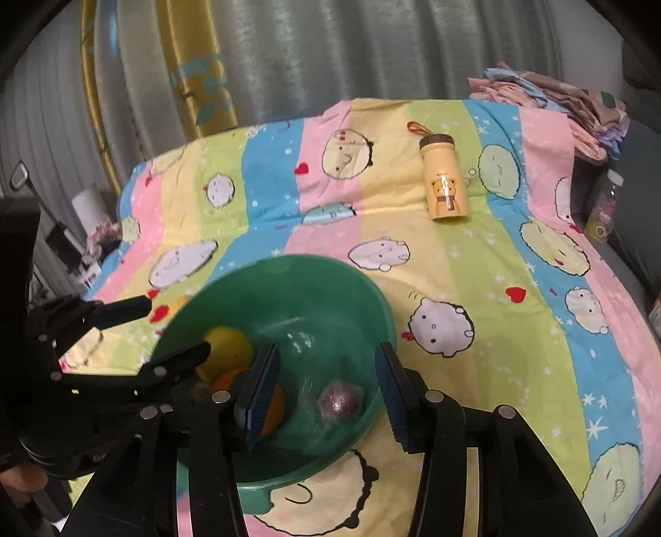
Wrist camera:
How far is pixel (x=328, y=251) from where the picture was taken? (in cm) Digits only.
37
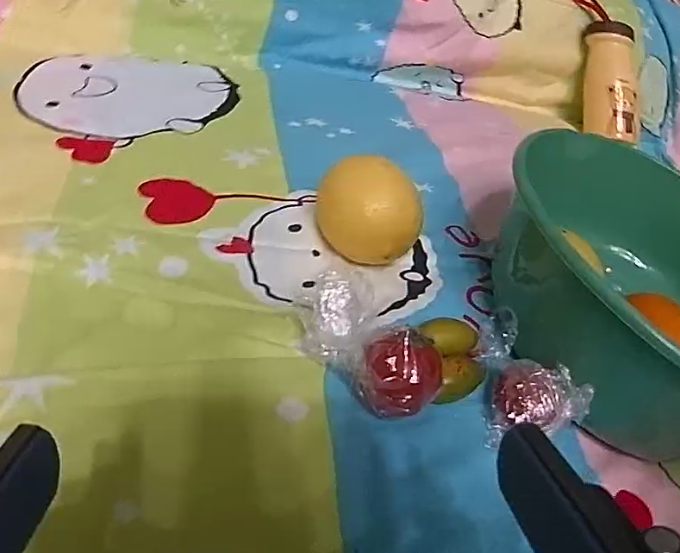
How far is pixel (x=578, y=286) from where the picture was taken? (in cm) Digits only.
19
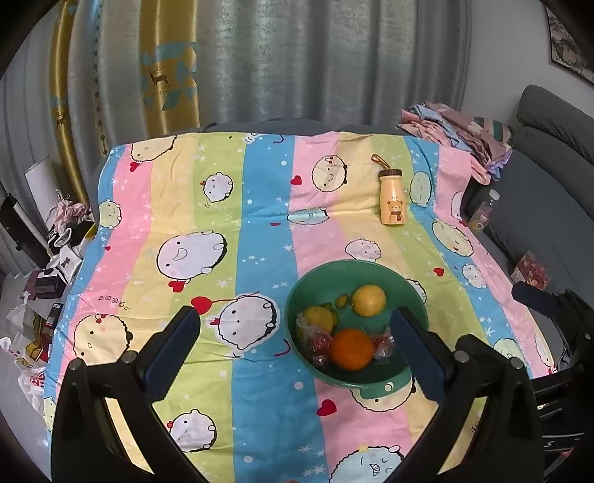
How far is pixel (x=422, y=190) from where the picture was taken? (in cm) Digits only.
61
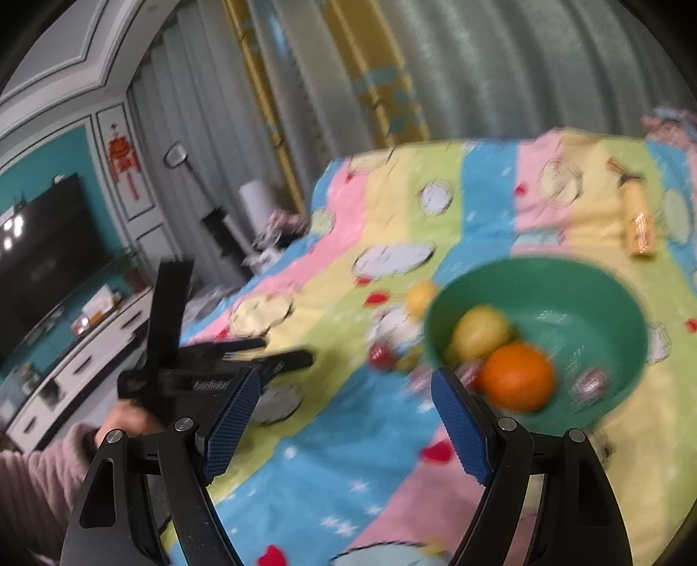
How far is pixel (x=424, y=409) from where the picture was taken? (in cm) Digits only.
23
